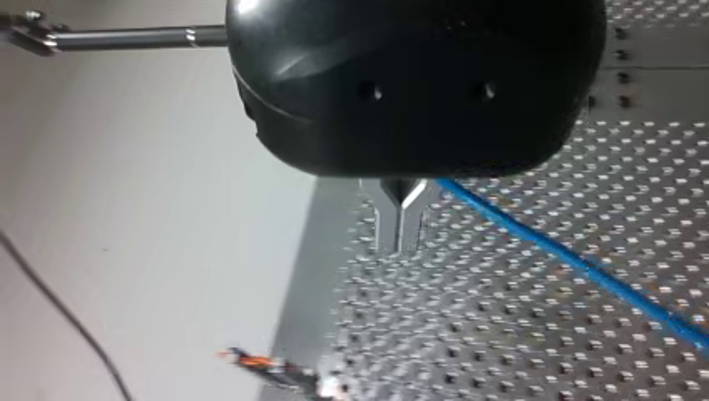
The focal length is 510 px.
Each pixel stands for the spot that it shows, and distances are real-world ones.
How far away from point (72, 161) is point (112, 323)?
0.242 meters

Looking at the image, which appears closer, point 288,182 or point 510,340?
point 510,340

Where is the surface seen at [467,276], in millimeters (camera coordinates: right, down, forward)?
(90, 51, 427)

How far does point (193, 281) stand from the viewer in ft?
1.621

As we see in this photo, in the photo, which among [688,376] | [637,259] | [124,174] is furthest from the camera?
[124,174]

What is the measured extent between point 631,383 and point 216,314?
1.125 ft

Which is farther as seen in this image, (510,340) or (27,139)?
(27,139)

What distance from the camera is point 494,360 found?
38.9cm

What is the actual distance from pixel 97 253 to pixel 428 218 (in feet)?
1.153

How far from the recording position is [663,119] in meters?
0.460

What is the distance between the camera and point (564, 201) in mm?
442

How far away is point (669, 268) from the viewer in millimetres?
394

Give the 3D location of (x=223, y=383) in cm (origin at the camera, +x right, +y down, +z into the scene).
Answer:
(-11.7, 14.3, 43.4)

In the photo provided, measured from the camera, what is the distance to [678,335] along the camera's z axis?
369mm

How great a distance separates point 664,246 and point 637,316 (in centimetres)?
6.5

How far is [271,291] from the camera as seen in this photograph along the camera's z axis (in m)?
0.468

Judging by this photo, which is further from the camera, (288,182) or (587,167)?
(288,182)

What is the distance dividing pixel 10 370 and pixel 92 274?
0.115 meters

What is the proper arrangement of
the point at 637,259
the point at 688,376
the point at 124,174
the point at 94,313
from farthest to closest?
the point at 124,174, the point at 94,313, the point at 637,259, the point at 688,376

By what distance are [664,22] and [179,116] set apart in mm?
548

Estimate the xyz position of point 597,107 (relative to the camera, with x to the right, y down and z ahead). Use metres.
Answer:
(0.224, -0.103, 0.482)

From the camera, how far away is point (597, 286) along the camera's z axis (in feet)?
1.309

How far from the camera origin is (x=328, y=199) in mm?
499
